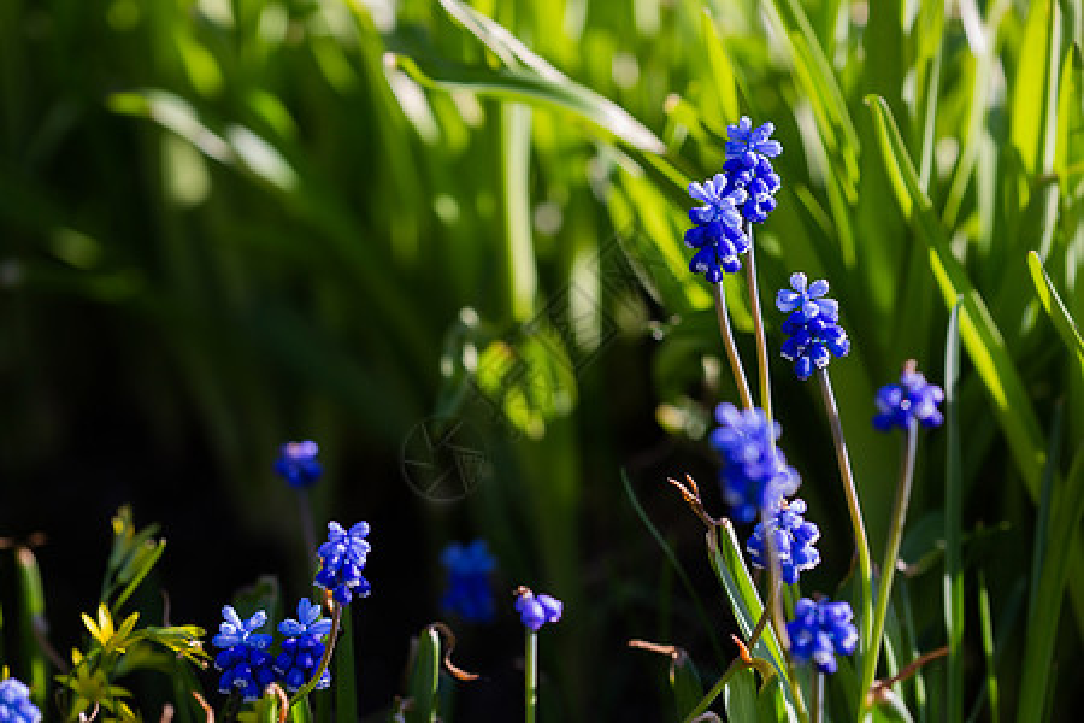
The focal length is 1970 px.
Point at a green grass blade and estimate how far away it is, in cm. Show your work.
Pixel: (969, 309)
Edge pixels: (868, 97), (1037, 497)
Size in the image = sqrt((1037 - 868)^2 + (497 - 97)^2) = 434 px
Real size ≈ 12.7 cm
Distance from the camera = focal length * real size / size in the image = 1970 * 12.7 / 434 = 57.6 cm
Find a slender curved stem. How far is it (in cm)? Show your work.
Pixel: (851, 507)
Edge pixels: (827, 369), (868, 654)
Size in the image = sqrt((868 - 827)^2 + (654 - 369)^2) = 288 px
Real size ≈ 7.1 cm
Distance from the camera = focal length * real size / size in the image = 1970 * 7.1 / 288 = 48.6 cm
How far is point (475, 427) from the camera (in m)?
0.762
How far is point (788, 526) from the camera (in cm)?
48.5
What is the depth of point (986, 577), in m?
0.642
